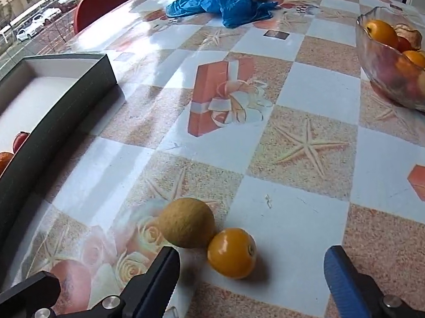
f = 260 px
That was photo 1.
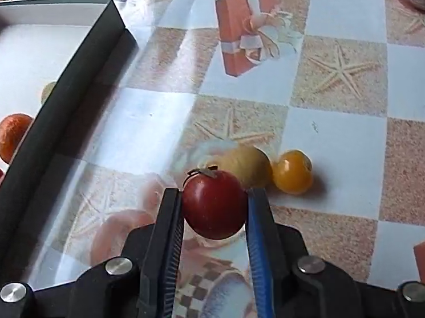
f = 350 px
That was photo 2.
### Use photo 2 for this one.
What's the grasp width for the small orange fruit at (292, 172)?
roughly 2.2 centimeters

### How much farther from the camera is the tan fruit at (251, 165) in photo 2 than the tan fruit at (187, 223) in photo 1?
6.7 centimeters

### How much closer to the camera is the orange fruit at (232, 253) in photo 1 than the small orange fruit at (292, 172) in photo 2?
6.8 centimeters

